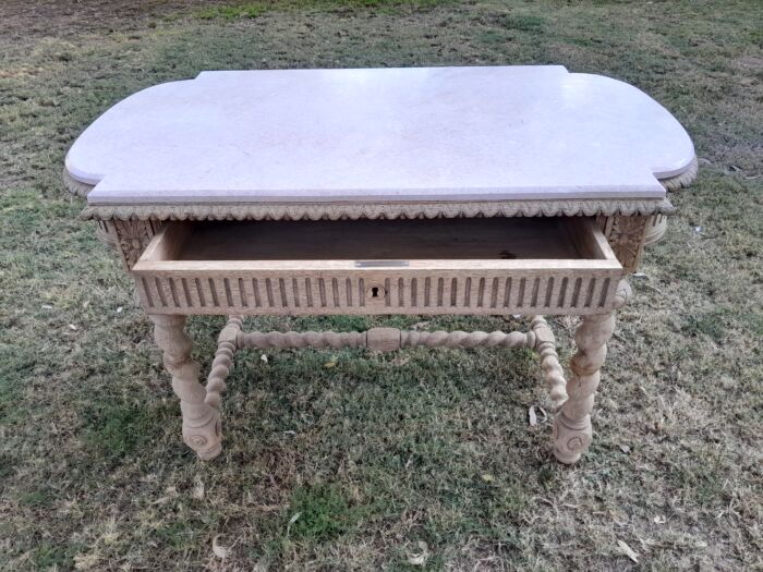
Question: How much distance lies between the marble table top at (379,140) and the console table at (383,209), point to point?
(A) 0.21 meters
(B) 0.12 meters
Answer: (A) 0.21 meters

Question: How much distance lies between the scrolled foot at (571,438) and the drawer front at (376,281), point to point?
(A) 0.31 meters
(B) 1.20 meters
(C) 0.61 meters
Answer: (C) 0.61 meters

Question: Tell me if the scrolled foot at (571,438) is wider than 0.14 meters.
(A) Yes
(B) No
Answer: (B) No

